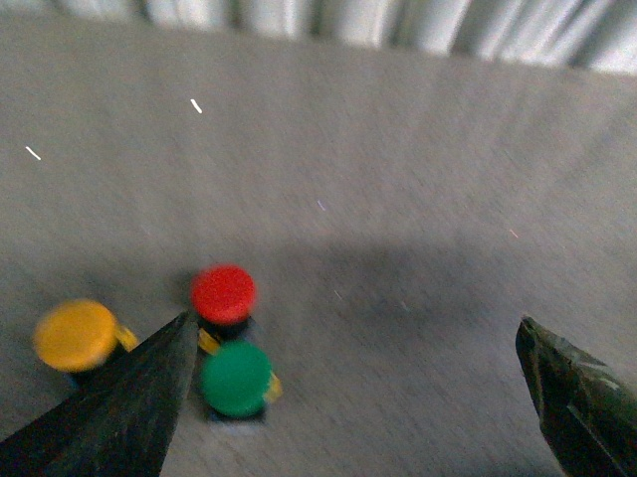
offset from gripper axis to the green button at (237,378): 5 centimetres left, 10 centimetres down
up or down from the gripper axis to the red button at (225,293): down
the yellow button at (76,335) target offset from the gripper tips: 14 centimetres left, 7 centimetres down, 8 centimetres forward
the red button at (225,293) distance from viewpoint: 24 centimetres
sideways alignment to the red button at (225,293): 7 centimetres left
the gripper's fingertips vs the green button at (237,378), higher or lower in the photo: higher
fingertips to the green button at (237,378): 14 centimetres
